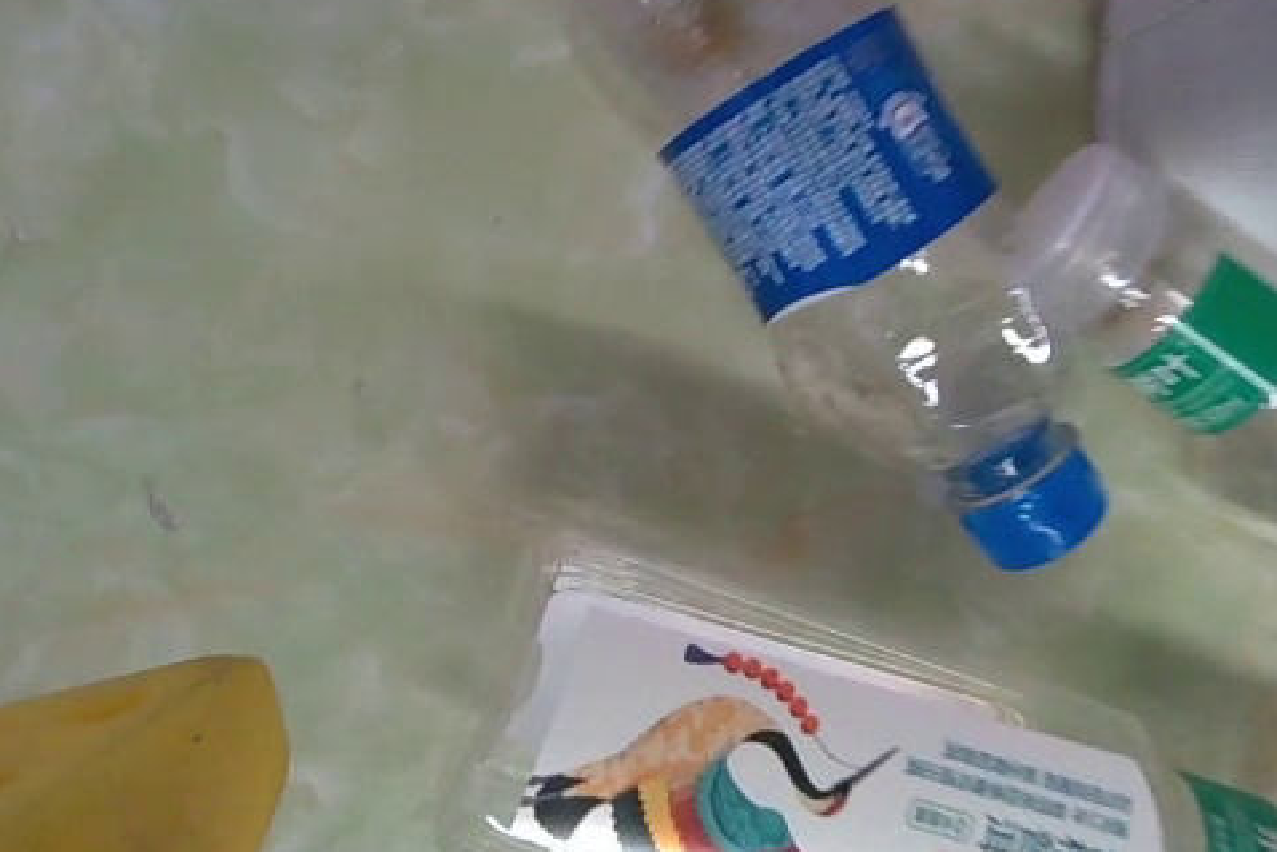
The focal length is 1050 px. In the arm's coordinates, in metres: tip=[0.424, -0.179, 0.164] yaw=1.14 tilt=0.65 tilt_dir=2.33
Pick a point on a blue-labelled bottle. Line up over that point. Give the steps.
Blue-labelled bottle: pixel (923, 324)
Spot straight below the gripper: (632, 508)
Gap right in the image ≈ 0.047 m
Gap up in the image ≈ 0.038 m
Image right, in the arm's axes = (cos(yaw), sin(yaw)) = (cos(1.14), sin(1.14)) = (0.418, 0.909)
Image up, in the arm's axes = (-sin(yaw), cos(yaw)) = (-0.909, 0.418)
Move = gap right * image right + gap up * image up = 0.047 * (0.418, 0.909) + 0.038 * (-0.909, 0.418) = (-0.015, 0.059) m
Goal = tip + move = (0.424, -0.179) + (-0.015, 0.059) = (0.409, -0.120) m
Distance to move = sqrt((-0.015)^2 + 0.059^2) = 0.061 m
Already lined up (within 0.02 m)? 0.061 >= 0.02, so no
